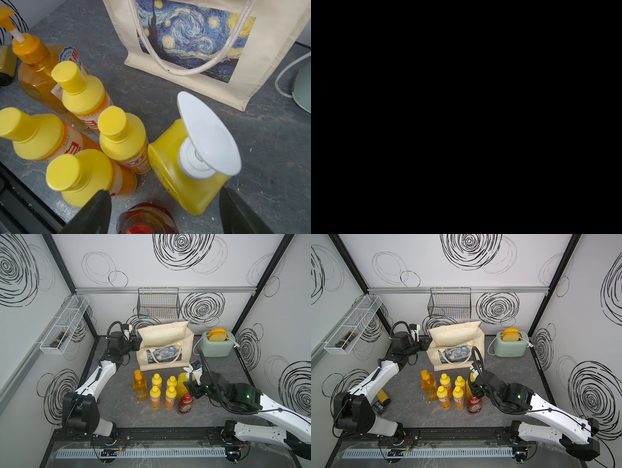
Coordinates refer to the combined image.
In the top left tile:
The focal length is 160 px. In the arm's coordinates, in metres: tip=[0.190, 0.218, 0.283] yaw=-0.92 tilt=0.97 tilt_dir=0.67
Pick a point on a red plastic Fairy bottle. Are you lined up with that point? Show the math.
Red plastic Fairy bottle: at (147, 228)
Going straight down, the gripper lands at: (168, 198)
Error right in the picture ≈ -0.020 m
Error up in the picture ≈ -0.024 m
Picture right, in the arm's axes = (cos(yaw), sin(yaw)) = (cos(-0.92), sin(-0.92)) = (0.606, -0.796)
Picture up, in the arm's axes = (-sin(yaw), cos(yaw)) = (0.796, 0.606)
Move = error right · picture right + error up · picture up = -0.020 · (0.606, -0.796) + (-0.024) · (0.796, 0.606) = (-0.031, 0.001) m
Goal = tip + move = (0.190, 0.218) + (-0.031, 0.001) = (0.159, 0.219) m
Distance to move = √((-0.031)² + 0.001²) = 0.031 m
Lined up (within 0.02 m)? 0.031 ≥ 0.02, so no
